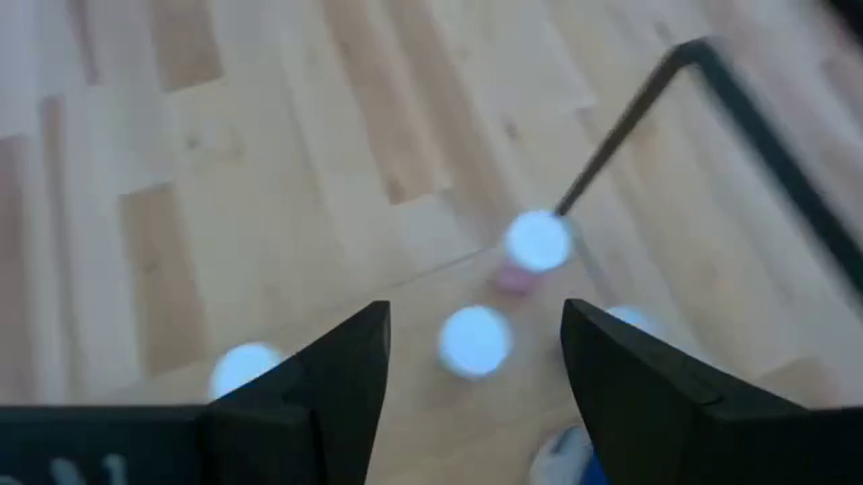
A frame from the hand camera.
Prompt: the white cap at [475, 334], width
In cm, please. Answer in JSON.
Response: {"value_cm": 2.7}

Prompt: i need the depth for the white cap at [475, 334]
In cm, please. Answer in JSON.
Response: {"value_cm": 17.0}

